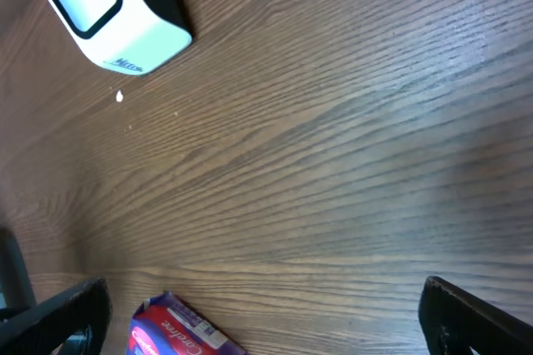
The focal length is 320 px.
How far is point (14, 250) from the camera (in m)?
0.588
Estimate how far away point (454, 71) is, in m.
0.198
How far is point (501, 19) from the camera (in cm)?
18.2
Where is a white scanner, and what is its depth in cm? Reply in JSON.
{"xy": [129, 33], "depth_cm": 25.9}
